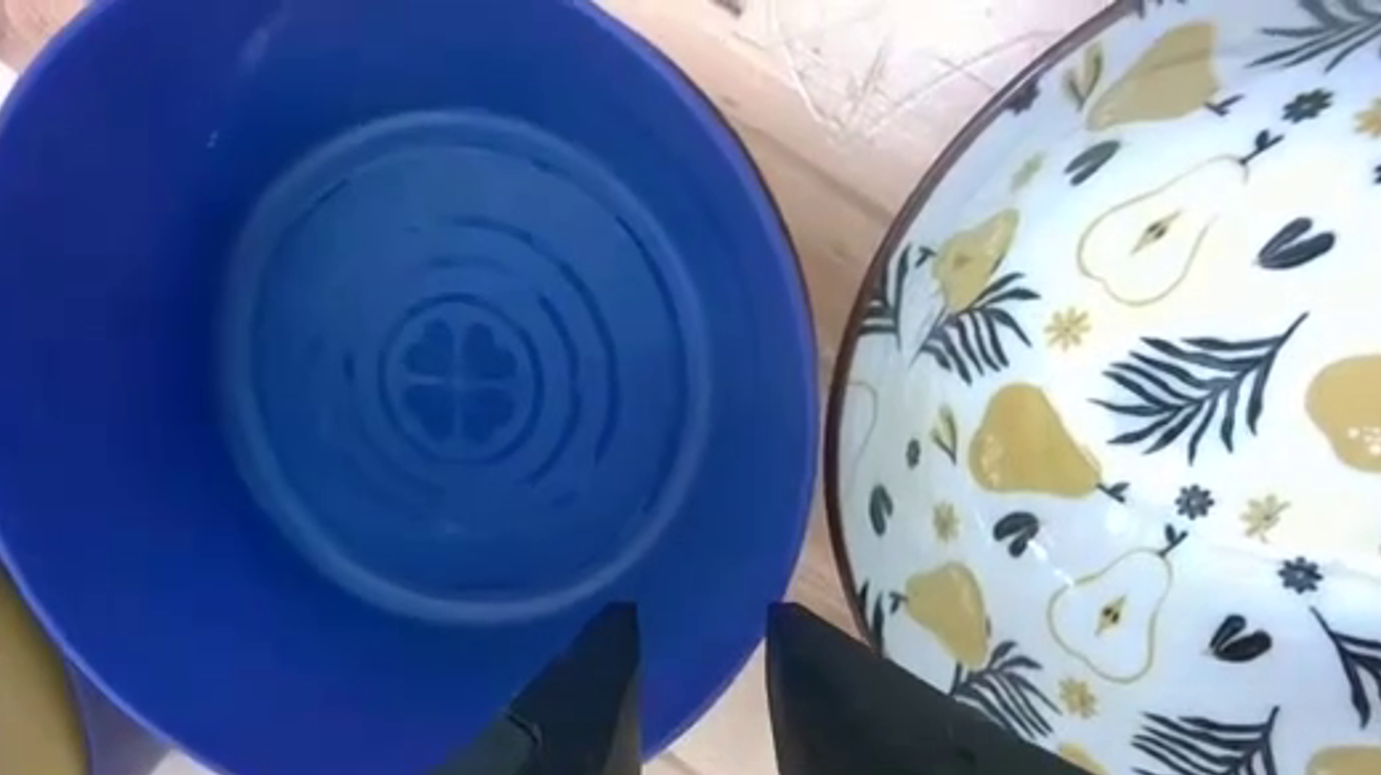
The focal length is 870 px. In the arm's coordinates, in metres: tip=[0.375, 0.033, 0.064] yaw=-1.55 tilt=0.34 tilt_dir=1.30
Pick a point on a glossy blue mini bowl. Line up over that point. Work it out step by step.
Glossy blue mini bowl: pixel (383, 367)
Going straight down, the gripper lands at: (725, 593)
Gap right in the image ≈ -0.068 m
Gap up in the image ≈ 0.025 m
Image right, in the arm's axes = (cos(yaw), sin(yaw)) = (cos(-1.55), sin(-1.55)) = (0.021, -1.000)
Image up, in the arm's axes = (-sin(yaw), cos(yaw)) = (1.000, 0.021)
Move = gap right · image right + gap up · image up = -0.068 · (0.021, -1.000) + 0.025 · (1.000, 0.021) = (0.024, 0.069) m
New position = tip + move = (0.375, 0.033) + (0.024, 0.069) = (0.399, 0.102) m
Distance to move = √(0.024² + 0.069²) = 0.073 m
Lined up before moving (within 0.02 m)? 0.073 ≥ 0.02, so no
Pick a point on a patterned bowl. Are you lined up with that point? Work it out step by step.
Patterned bowl: pixel (1151, 399)
Going straight down, the gripper lands at: (725, 593)
Gap right in the image ≈ 0.060 m
Gap up in the image ≈ 0.023 m
Image right, in the arm's axes = (cos(yaw), sin(yaw)) = (cos(-1.55), sin(-1.55)) = (0.021, -1.000)
Image up, in the arm's axes = (-sin(yaw), cos(yaw)) = (1.000, 0.021)
Move = gap right · image right + gap up · image up = 0.060 · (0.021, -1.000) + 0.023 · (1.000, 0.021) = (0.024, -0.060) m
New position = tip + move = (0.375, 0.033) + (0.024, -0.060) = (0.399, -0.027) m
Distance to move = √(0.024² + (-0.060)²) = 0.065 m
Lined up (within 0.02 m)? 0.065 ≥ 0.02, so no
